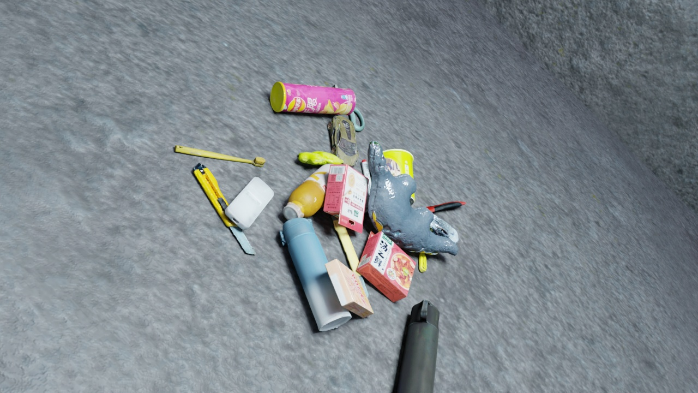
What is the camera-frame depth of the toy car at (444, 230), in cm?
127.6
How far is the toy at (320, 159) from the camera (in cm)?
115.7
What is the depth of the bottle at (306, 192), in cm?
106.5
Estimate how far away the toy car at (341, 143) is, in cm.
126.0
